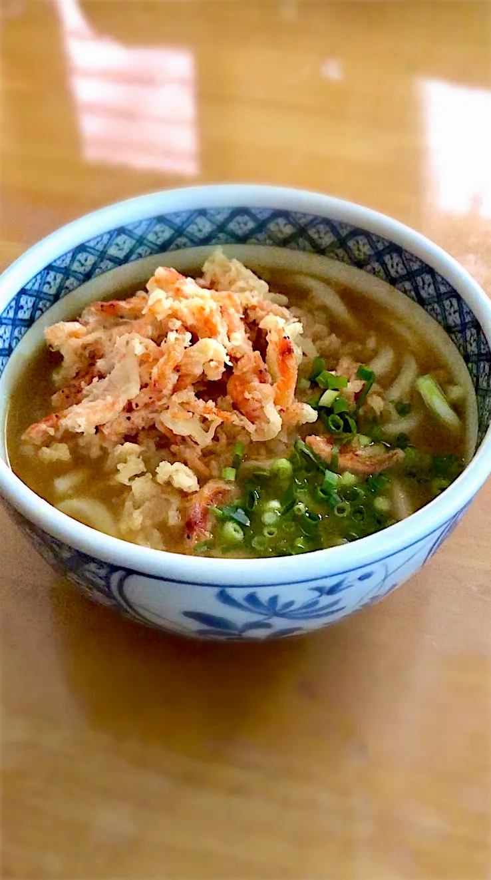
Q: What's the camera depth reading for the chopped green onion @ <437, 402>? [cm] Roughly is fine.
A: approx. 41 cm
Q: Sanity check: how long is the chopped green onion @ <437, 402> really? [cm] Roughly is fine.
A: approx. 2 cm
